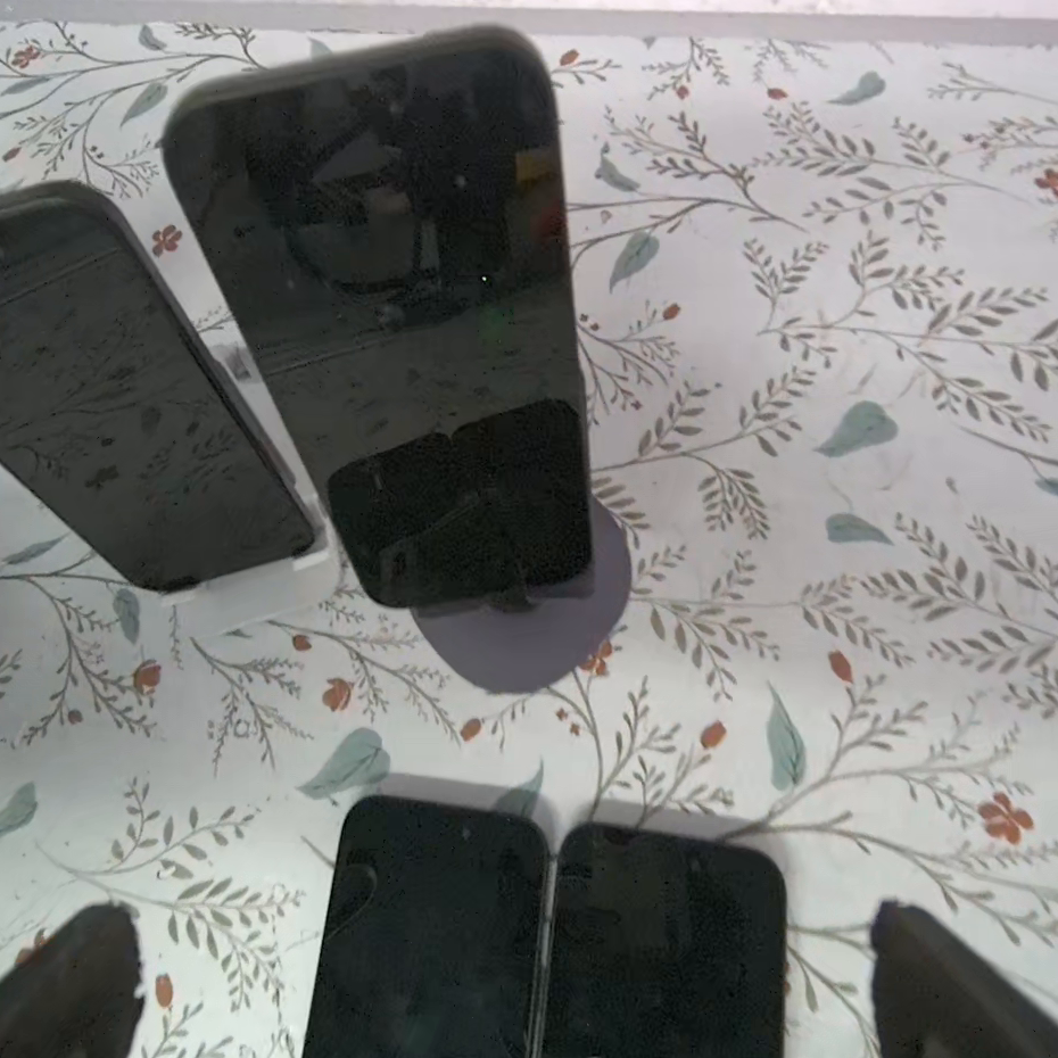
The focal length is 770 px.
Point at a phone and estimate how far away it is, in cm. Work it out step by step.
Position in the image: (404, 314)
Edges: (259, 367), (572, 301)
Size in the image = √((572 − 259)² + (367 − 301)²) = 320 px
Physical size ≈ 6.9 cm
Depth = focal length × physical size / size in the image = 770 × 6.9 / 320 = 16.6 cm
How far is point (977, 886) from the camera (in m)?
0.238
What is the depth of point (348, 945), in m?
0.245
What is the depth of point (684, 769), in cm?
26.1
